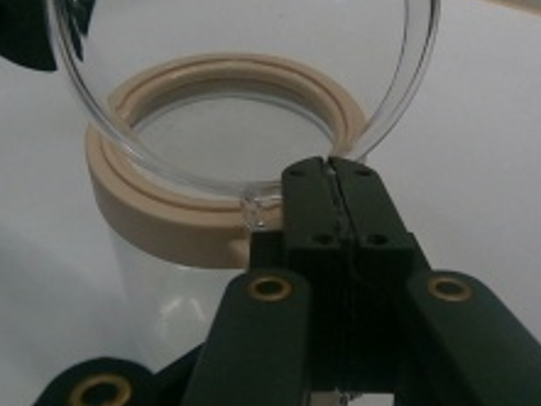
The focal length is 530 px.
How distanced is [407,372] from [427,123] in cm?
25.4

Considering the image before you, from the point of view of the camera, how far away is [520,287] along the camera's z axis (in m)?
0.23

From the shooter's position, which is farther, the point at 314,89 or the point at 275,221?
the point at 314,89

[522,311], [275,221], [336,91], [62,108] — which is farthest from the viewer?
[62,108]

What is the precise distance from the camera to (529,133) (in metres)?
0.30

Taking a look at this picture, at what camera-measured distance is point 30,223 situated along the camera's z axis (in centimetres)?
24.7

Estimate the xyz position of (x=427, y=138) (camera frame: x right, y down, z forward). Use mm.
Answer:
(89, -37, 298)

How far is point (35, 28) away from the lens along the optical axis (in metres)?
0.16

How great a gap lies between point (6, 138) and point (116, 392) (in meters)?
0.27

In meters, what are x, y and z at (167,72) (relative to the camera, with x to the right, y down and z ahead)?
(-0.033, -0.042, 0.170)

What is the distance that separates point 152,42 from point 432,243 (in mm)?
236

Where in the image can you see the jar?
[221,155]

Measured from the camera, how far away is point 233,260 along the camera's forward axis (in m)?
0.12

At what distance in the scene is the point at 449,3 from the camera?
1.378 ft

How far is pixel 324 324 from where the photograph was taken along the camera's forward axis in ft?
0.26

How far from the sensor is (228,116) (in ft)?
0.58

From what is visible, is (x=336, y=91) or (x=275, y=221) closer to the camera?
(x=275, y=221)

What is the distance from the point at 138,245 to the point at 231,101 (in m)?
0.06
